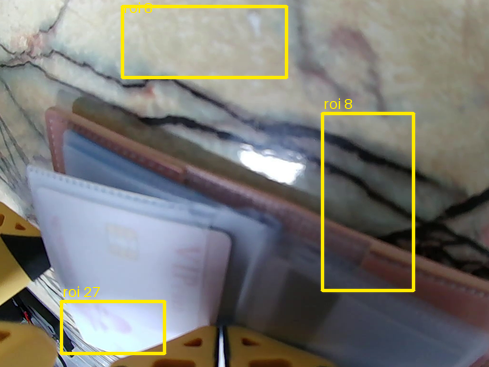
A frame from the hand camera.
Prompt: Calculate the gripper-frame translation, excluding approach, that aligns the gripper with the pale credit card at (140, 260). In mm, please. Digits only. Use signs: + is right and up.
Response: (-24, 25)

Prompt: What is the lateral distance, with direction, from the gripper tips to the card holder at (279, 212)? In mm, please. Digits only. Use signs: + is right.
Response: 9

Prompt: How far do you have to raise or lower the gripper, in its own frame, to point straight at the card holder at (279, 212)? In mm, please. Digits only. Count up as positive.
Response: 44

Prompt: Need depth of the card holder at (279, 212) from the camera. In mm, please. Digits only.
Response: 65

